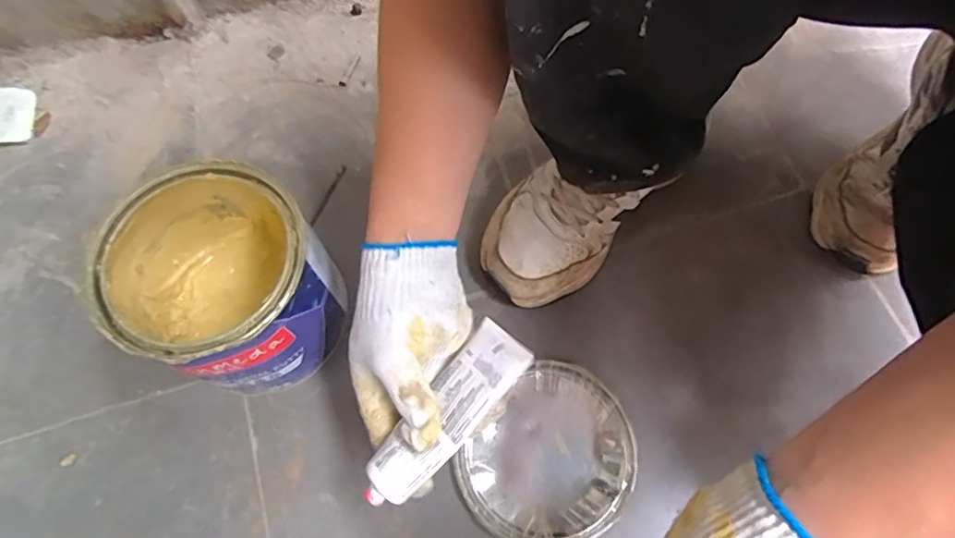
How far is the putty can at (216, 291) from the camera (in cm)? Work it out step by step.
Edge pixels: (86, 282), (345, 284)
Real size ~ 22.0 cm
Size in pixels = sqrt((345 - 86)**2 + (284 - 282)**2) = 259 px
Focal length ~ 550 px
Depth = focal length * real size / size in pixels = 550 * 22.0 / 259 = 46.7 cm
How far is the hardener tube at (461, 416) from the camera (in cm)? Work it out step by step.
Edge pixels: (512, 336), (374, 505)
Real size ~ 15.0 cm
Size in pixels = sqrt((512 - 374)**2 + (505 - 336)**2) = 218 px
Depth = focal length * real size / size in pixels = 550 * 15.0 / 218 = 37.8 cm
